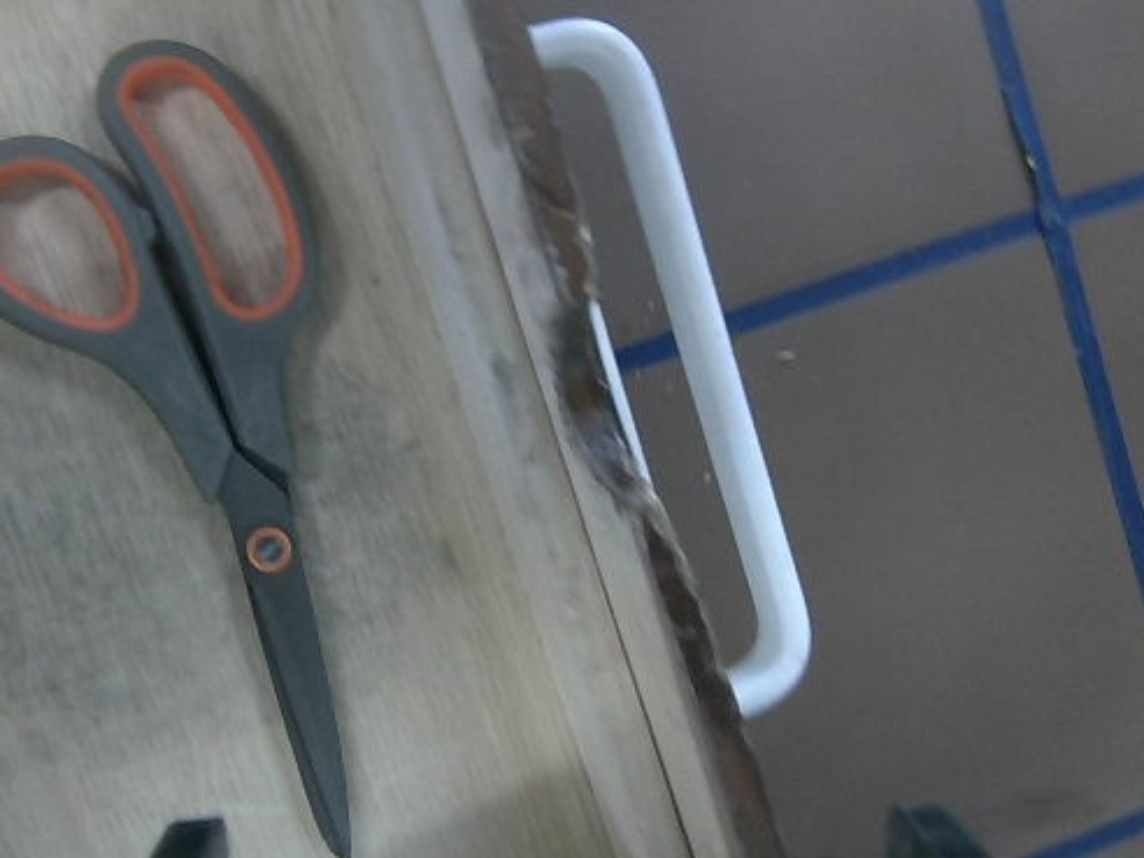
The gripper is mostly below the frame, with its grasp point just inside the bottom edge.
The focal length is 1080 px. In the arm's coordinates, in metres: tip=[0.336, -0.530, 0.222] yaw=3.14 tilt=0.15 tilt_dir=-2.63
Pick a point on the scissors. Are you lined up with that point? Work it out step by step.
Scissors: pixel (198, 342)
Where the gripper would land: (462, 666)
Error right in the picture ≈ -0.062 m
Error up in the picture ≈ 0.082 m
Picture right, in the arm's axes = (cos(yaw), sin(yaw)) = (cos(3.14), sin(3.14)) = (-1.000, 0.002)
Picture up, in the arm's axes = (-sin(yaw), cos(yaw)) = (-0.002, -1.000)
Move = error right * picture right + error up * picture up = -0.062 * (-1.000, 0.002) + 0.082 * (-0.002, -1.000) = (0.062, -0.082) m
Goal = tip + move = (0.336, -0.530) + (0.062, -0.082) = (0.398, -0.612) m
Length of the move = sqrt(0.062^2 + (-0.082)^2) = 0.103 m
Lined up (within 0.02 m)? 0.103 >= 0.02, so no
